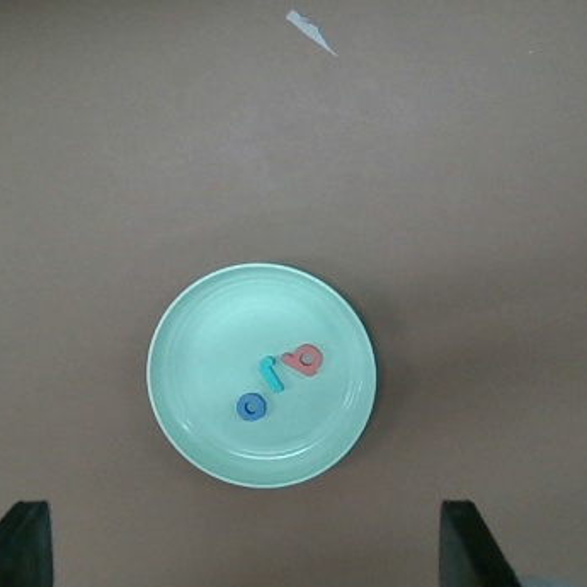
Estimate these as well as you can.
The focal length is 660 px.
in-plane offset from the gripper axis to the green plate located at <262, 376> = left by 1.4 centimeters, down by 7.3 centimeters
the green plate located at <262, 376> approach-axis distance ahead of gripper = 41.5 centimeters
